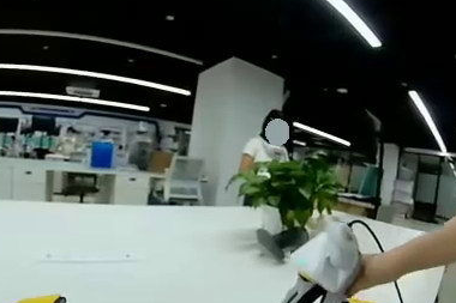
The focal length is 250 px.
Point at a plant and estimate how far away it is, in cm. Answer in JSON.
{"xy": [299, 187], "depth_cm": 73.2}
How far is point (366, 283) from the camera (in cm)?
25.3
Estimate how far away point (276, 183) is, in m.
0.789
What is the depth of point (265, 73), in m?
3.170
